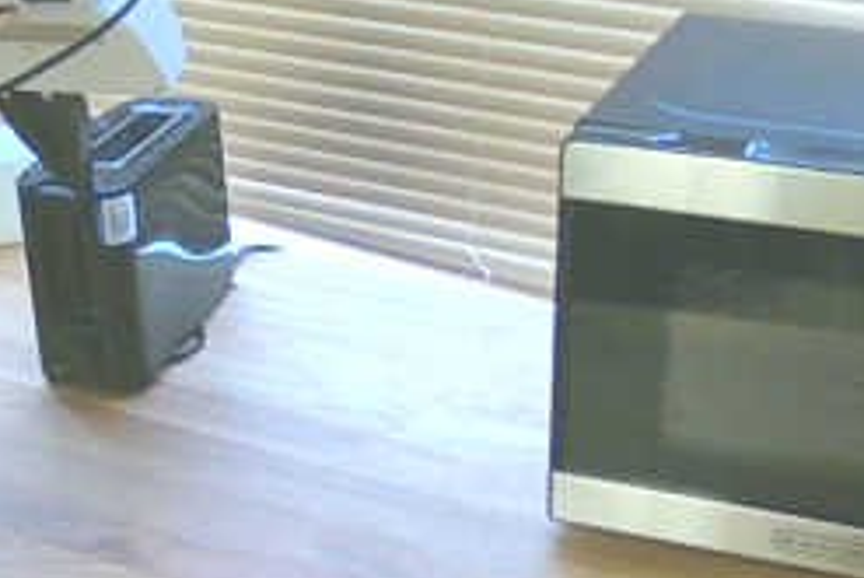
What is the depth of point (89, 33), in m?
0.762
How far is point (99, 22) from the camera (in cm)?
75.0
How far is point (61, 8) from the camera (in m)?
0.733
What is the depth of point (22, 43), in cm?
77.6
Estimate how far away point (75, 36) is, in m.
0.763
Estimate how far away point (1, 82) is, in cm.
81.7
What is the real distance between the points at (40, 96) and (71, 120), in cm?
2.4
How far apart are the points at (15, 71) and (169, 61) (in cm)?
9.6
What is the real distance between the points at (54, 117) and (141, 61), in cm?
9.9
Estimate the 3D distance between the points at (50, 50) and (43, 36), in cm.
1.0
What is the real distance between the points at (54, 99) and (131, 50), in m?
0.086
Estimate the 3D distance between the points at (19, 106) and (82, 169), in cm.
5.6
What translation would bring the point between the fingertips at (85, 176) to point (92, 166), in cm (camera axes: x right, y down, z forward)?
0.7, -0.5, -0.8
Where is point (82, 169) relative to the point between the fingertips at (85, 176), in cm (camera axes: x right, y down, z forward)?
0.5, 0.0, -2.5
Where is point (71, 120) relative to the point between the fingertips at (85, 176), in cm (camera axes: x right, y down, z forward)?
0.9, -2.3, -5.9
